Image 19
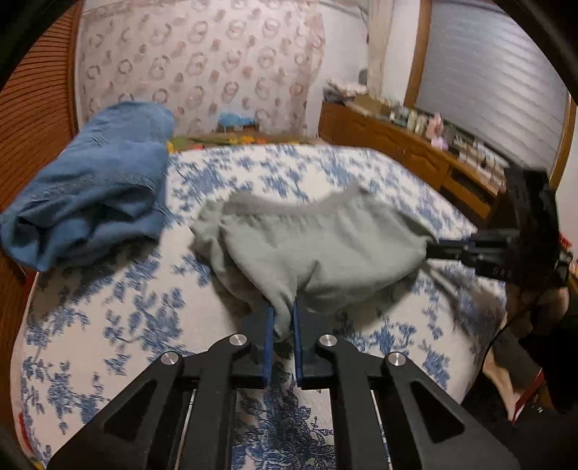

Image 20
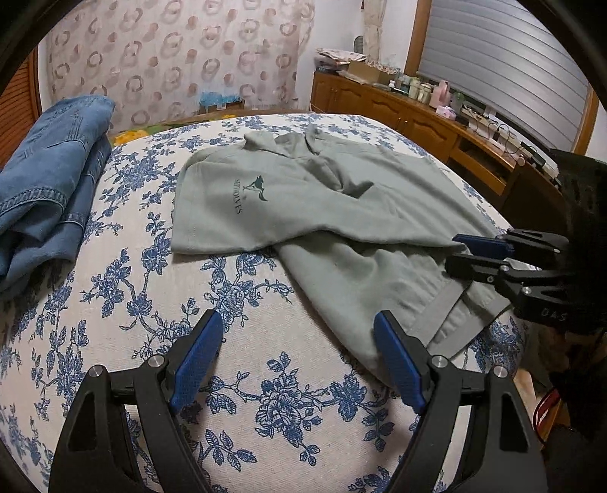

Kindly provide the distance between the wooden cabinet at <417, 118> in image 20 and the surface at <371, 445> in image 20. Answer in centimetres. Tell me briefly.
It comes to 152.0 cm.

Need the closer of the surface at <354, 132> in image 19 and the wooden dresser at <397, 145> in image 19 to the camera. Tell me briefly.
Closer: the wooden dresser at <397, 145> in image 19

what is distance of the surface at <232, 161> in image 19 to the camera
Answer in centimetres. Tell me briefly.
33.0 cm, roughly.

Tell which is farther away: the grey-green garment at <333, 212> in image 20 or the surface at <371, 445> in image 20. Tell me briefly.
The more distant is the grey-green garment at <333, 212> in image 20.

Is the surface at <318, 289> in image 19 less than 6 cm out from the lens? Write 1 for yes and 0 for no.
0

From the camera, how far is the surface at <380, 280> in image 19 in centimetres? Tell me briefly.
Estimated at 14.4 cm.

